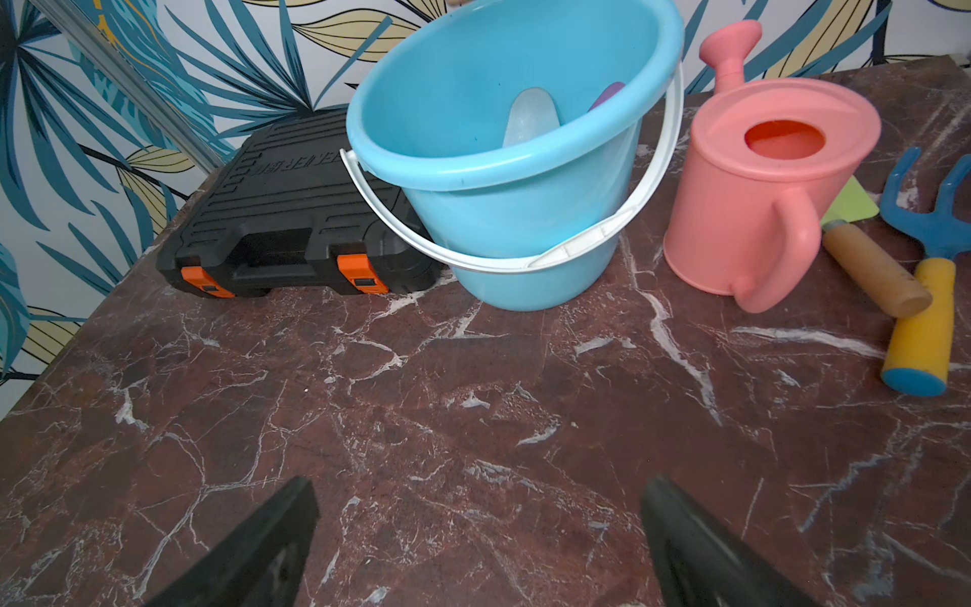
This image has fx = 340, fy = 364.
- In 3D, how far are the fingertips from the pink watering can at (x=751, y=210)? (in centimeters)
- 24.1 cm
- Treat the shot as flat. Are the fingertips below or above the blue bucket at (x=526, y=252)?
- below
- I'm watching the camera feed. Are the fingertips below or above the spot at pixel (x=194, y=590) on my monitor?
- above
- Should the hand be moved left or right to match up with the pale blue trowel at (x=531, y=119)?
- right
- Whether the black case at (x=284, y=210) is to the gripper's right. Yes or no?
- no
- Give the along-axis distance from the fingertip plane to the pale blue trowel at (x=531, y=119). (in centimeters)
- 29.9 cm
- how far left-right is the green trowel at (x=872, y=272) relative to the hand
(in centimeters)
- right: 27.7 cm
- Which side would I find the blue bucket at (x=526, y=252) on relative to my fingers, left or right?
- right
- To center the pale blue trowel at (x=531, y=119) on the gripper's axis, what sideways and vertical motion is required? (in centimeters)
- right: 4.8 cm; up: 8.6 cm
